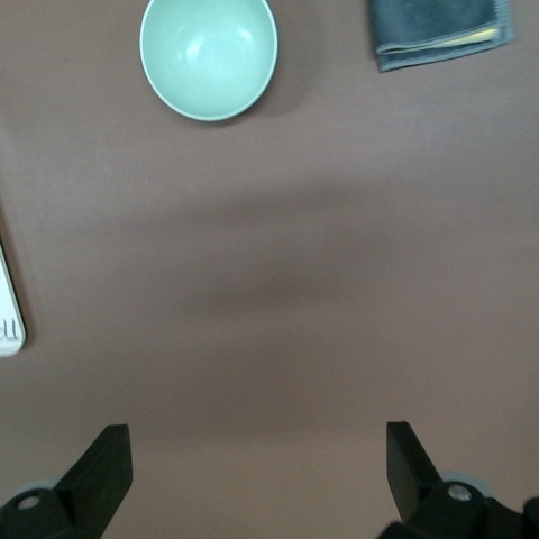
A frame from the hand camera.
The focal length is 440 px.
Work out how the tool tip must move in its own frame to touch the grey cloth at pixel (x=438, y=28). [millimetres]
Right: 156 millimetres, up: 261 millimetres, forward: 279 millimetres
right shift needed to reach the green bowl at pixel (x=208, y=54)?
No
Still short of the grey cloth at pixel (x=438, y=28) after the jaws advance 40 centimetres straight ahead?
No
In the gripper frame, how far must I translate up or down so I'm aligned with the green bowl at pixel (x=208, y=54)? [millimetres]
Up: 252 millimetres
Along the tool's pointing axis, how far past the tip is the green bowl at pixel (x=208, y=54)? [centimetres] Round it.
32 centimetres
